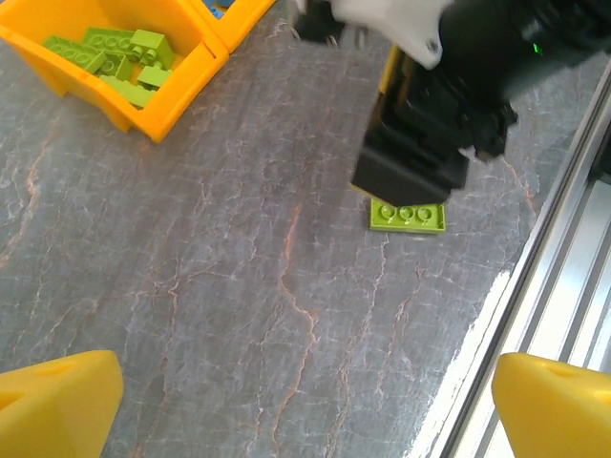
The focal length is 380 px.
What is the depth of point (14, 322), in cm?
31.7
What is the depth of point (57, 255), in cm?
33.8
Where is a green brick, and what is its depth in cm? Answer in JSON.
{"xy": [151, 48], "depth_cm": 37.9}
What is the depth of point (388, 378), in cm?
29.5
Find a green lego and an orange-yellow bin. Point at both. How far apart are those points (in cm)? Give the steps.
Green lego: at (427, 218), depth: about 32.8 cm
Orange-yellow bin: at (29, 21), depth: about 35.6 cm
Difference in the image plane: about 41.6 cm
Depth difference = 35.6 - 32.8 = 2.8 cm
Total distance = sqrt(difference in the image plane^2 + depth difference^2) = sqrt(41.6^2 + 2.8^2) = 41.7 cm
